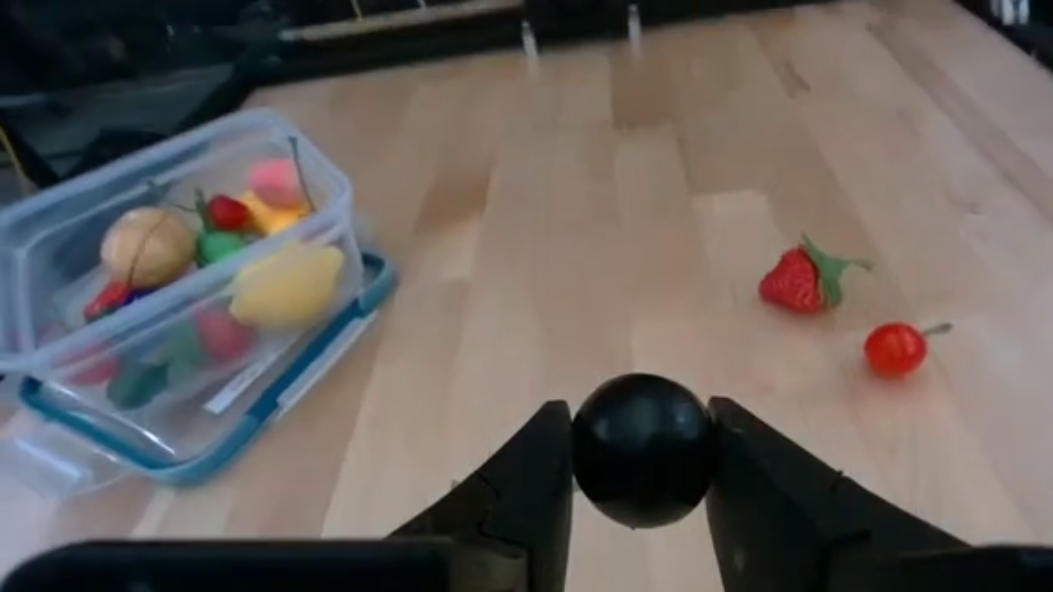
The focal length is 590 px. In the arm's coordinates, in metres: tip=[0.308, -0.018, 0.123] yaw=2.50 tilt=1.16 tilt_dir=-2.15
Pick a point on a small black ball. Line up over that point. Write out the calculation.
Small black ball: pixel (643, 447)
Where the gripper would land: (641, 431)
Gap right in the picture ≈ 0.001 m
Gap up in the picture ≈ -0.014 m
Picture right, in the arm's axes = (cos(yaw), sin(yaw)) = (cos(2.50), sin(2.50)) = (-0.801, 0.598)
Picture up, in the arm's axes = (-sin(yaw), cos(yaw)) = (-0.598, -0.801)
Move = gap right · picture right + gap up · picture up = 0.001 · (-0.801, 0.598) + (-0.014) · (-0.598, -0.801) = (0.008, 0.012) m
Target = tip + move = (0.308, -0.018) + (0.008, 0.012) = (0.316, -0.006) m
Distance to move = √(0.008² + 0.012²) = 0.014 m
Lined up before moving (within 0.02 m)? 0.014 < 0.02, so yes
